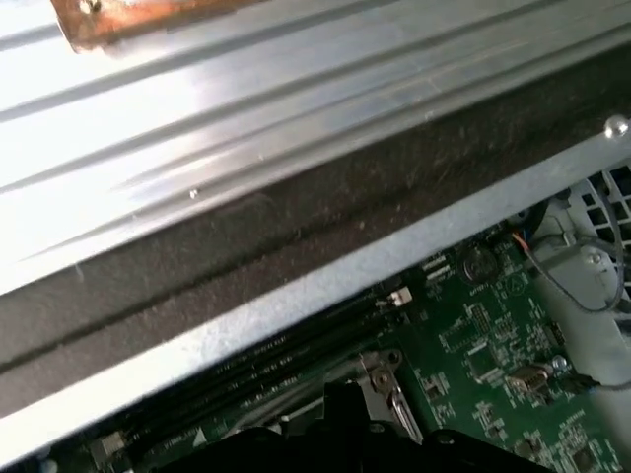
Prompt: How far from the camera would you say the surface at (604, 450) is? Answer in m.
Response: 0.219 m, roughly.

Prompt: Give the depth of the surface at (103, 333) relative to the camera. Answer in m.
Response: The surface at (103, 333) sits about 0.047 m away.

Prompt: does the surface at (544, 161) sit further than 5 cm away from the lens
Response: yes

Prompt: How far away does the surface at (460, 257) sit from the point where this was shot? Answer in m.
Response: 0.217 m.

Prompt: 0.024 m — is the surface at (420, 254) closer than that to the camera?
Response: no

